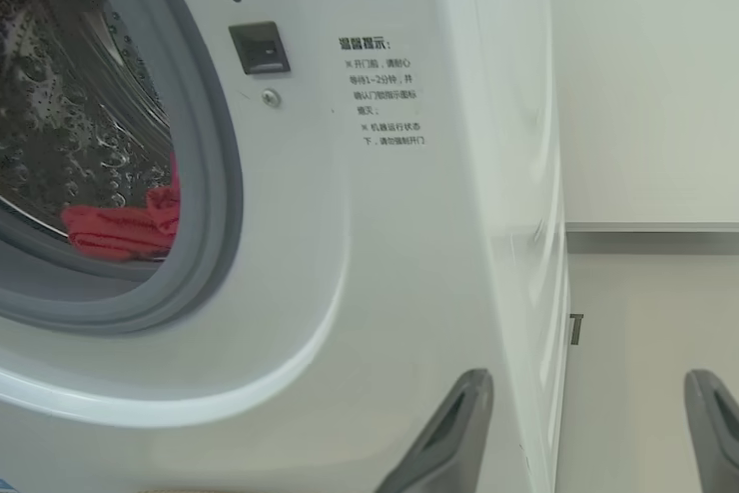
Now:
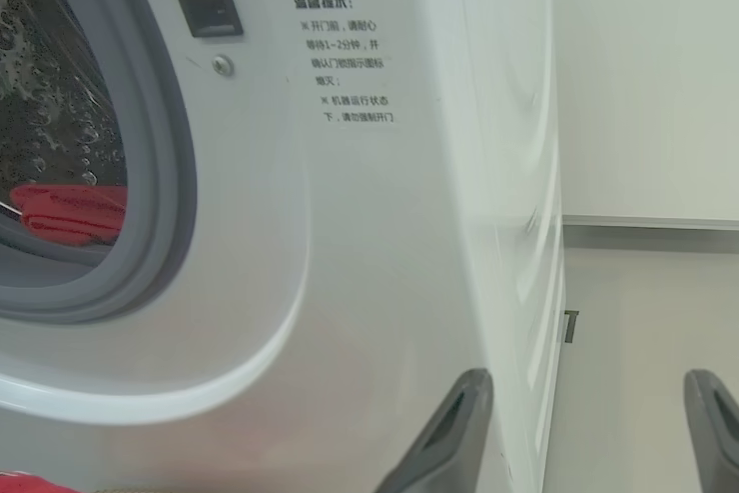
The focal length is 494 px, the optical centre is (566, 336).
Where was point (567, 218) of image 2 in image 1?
[570, 225]
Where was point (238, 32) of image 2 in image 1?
[285, 69]
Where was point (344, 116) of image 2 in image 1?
[381, 140]
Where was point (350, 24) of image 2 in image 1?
[387, 62]
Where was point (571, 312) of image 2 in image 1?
[576, 315]
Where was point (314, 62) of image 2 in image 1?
[355, 94]
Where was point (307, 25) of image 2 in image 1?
[350, 63]
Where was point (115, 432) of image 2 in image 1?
[157, 435]
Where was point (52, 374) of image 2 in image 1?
[97, 382]
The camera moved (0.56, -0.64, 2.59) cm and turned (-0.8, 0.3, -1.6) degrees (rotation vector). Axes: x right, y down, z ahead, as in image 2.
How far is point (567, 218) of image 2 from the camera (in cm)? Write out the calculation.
Match in image 1: (570, 225)
Lens distortion: small
With the camera's turn undone = (570, 225) rotated by (0.8, -0.3, 1.6) degrees = (571, 218)
Shift in x = 571 - 567 = 4 px, too small to triangulate
Depth ~ 86.9 cm
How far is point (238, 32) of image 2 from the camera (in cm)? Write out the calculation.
Match in image 1: (285, 69)
Lens distortion: too large to triangulate
Depth ~ 18.6 cm
